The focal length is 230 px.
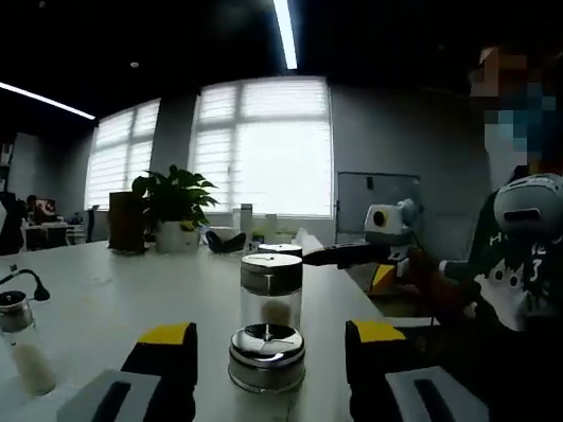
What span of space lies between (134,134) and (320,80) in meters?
2.797

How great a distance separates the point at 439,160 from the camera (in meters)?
2.070

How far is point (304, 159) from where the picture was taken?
239.7 centimetres

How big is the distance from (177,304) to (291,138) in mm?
2332

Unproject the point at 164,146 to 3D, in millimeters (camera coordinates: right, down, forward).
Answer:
(-1540, -879, 2608)

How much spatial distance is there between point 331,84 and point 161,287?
106.97 inches

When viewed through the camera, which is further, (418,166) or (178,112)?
(178,112)

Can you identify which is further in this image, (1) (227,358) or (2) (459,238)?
(2) (459,238)

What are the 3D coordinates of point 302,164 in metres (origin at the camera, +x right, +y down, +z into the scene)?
(0.232, -0.504, 2.398)

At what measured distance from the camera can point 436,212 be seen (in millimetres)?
2053

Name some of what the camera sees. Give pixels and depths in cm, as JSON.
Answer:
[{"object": "short shaker", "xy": [266, 383], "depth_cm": 9.0}, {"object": "leafy green potted plant", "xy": [173, 201], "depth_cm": 83.0}]

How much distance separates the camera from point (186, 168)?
8.330 feet

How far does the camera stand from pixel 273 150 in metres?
2.450

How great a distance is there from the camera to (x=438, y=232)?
2037 millimetres

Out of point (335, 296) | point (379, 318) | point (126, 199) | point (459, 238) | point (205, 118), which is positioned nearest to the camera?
point (379, 318)

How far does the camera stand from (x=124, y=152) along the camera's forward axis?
276.7 cm

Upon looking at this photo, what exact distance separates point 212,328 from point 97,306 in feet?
0.696

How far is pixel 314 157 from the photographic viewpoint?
7.824ft
